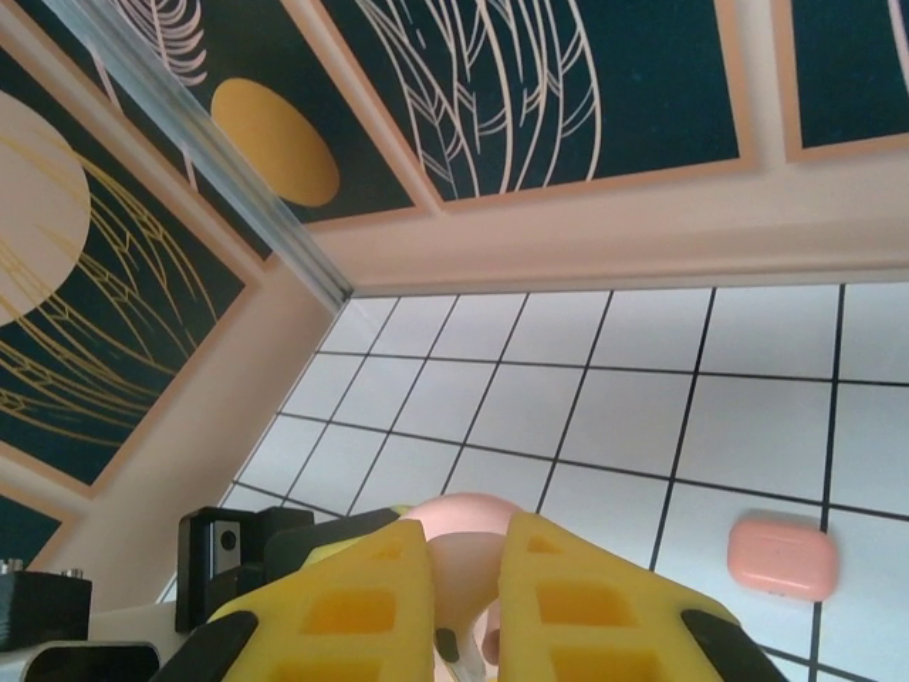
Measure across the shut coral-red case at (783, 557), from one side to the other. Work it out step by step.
True size ≈ 4.4 cm
Opposite edges: (776, 593), (790, 523)
Apparent size = √((790 − 776)² + (593 − 523)²) = 71 px
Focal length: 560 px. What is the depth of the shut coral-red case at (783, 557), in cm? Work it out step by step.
Depth = focal length × true size / apparent size = 560 × 4.4 / 71 = 34.7 cm
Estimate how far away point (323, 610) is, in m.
0.070
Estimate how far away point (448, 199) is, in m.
0.632
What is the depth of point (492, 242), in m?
0.660
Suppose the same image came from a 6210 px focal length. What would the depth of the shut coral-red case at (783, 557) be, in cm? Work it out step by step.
Depth = focal length × true size / apparent size = 6210 × 4.4 / 71 = 384.8 cm
